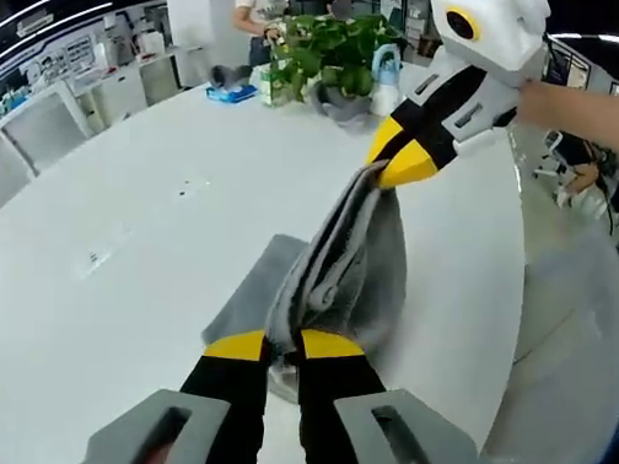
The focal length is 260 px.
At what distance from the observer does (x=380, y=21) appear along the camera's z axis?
512 mm

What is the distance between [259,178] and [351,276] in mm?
355

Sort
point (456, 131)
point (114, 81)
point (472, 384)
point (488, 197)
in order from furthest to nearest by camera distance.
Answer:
point (114, 81) > point (488, 197) > point (472, 384) > point (456, 131)

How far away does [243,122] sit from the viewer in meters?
0.625

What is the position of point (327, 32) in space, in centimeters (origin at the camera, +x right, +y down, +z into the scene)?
(5.3, -49.4, 50.9)

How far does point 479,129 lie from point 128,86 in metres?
2.706

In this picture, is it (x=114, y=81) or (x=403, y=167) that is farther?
(x=114, y=81)

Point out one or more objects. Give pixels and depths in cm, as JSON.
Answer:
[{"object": "grey towel", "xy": [342, 271], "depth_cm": 13.6}, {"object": "white table", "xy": [129, 246], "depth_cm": 34.1}]

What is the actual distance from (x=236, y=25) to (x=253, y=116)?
106.9cm

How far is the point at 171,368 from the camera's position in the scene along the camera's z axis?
231 millimetres

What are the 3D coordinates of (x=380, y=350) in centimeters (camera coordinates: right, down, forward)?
(7.8, 13.1, 25.8)

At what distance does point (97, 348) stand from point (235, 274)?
222mm

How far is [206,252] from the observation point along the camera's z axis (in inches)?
13.53

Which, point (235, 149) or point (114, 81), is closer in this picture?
point (235, 149)

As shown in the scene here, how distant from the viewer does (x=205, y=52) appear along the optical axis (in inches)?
94.96

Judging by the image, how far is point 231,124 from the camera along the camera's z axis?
616 millimetres

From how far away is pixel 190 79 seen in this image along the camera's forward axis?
2.859 metres

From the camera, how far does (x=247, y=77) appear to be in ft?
2.324
